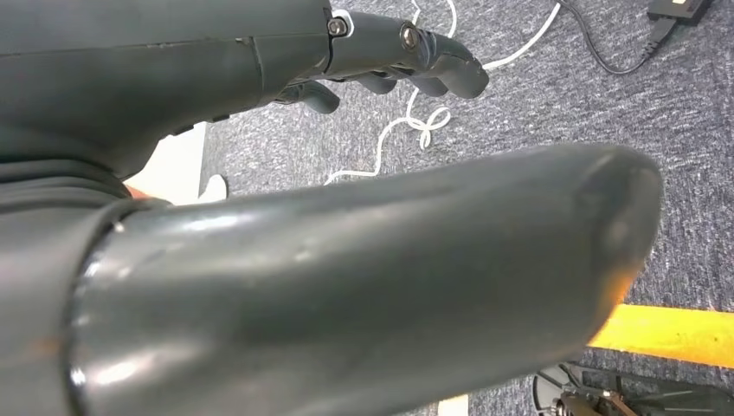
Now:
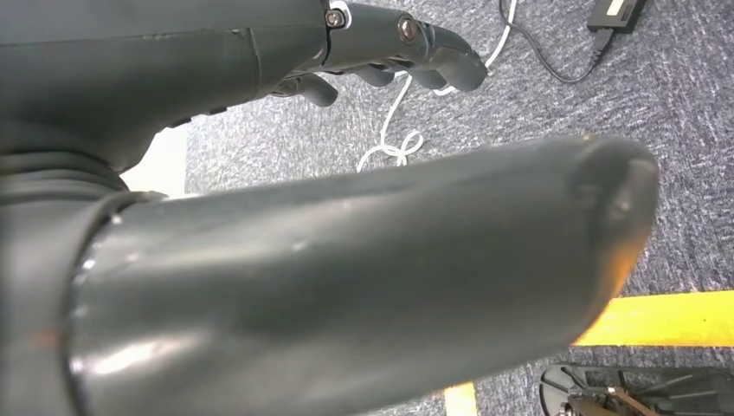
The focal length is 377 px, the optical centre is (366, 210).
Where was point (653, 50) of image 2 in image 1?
[717, 48]
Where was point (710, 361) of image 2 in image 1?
[713, 380]
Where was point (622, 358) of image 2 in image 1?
[622, 363]
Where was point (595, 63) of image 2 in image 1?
[649, 56]
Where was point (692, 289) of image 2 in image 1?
[709, 307]
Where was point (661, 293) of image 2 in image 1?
[675, 306]
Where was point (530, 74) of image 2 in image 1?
[574, 59]
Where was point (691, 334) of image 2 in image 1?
[698, 351]
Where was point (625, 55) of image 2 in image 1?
[684, 51]
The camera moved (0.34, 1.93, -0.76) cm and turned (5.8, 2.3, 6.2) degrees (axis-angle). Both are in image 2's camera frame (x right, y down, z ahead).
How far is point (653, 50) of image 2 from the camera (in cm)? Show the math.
Same point in image 1: (717, 48)
Lens distortion: small
Corrected for the turn = (717, 48) rotated by (-5.8, -2.3, -6.2) degrees = (661, 63)
Shift in y = 63 − 50 = 13 px
Pixels from centre = 63 − 210 = -147 px
Depth = (focal length × move down − pixels from centre × move ahead) / shift = (377 × 1.93 − (-147) × (-0.76)) / 13 = (727.61 − 111.72) / 13 = 615.89 / 13 = 47.4 cm
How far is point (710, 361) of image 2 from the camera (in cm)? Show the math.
Same point in image 1: (713, 380)
Lens distortion: small
Corrected for the turn = (713, 380) rotated by (-5.8, -2.3, -6.2) degrees = (719, 382)
Shift in y = 382 − 361 = 21 px
Pixels from centre = 382 − 210 = 172 px
Depth = (focal length × move down − pixels from centre × move ahead) / shift = (377 × 1.93 − 172 × (-0.76)) / 21 = (727.61 − (-130.72)) / 21 = 858.33 / 21 = 40.9 cm
